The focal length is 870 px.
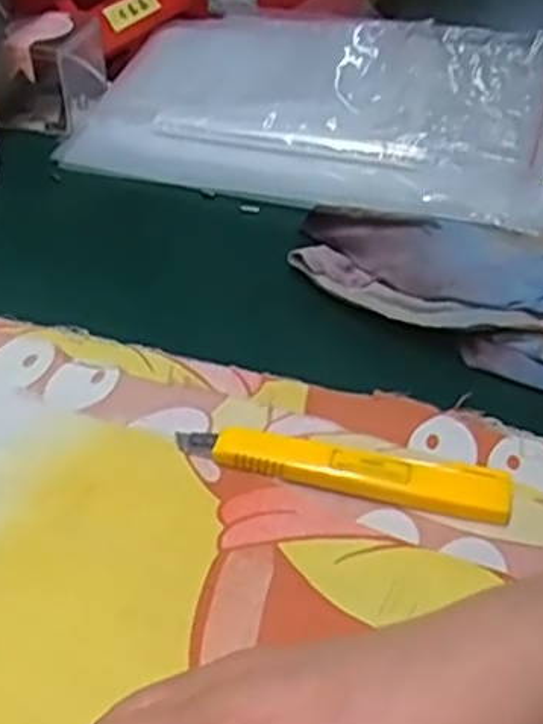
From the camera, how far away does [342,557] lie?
12.09 inches

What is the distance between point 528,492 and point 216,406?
130 millimetres

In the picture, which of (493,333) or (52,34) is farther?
(52,34)

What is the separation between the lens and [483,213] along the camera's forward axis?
454mm

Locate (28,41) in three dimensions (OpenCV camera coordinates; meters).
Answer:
(-0.142, -0.187, 0.511)

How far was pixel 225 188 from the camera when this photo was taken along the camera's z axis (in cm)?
50.7

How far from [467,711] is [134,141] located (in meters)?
0.414

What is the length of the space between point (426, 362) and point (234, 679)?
8.30 inches

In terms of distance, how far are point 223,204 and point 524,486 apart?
0.796ft

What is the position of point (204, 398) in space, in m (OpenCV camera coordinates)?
(-0.029, 0.016, 0.369)

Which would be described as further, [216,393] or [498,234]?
[498,234]

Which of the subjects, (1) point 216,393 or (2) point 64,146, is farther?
(2) point 64,146

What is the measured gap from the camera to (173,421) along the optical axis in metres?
0.355

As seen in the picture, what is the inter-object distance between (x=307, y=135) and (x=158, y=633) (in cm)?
32.2

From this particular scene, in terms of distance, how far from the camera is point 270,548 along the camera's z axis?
1.016 feet

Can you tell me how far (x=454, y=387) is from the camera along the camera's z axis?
390 millimetres

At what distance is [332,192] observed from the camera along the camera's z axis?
507 millimetres

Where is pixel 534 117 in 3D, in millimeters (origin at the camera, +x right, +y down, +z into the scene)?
(154, -142, 506)

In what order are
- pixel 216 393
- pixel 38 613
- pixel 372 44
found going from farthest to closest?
pixel 372 44 > pixel 216 393 > pixel 38 613

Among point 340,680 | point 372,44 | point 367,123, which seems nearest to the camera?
point 340,680

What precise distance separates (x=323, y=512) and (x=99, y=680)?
0.327ft

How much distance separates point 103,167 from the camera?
52.3cm

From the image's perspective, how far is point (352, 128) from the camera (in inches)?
19.94
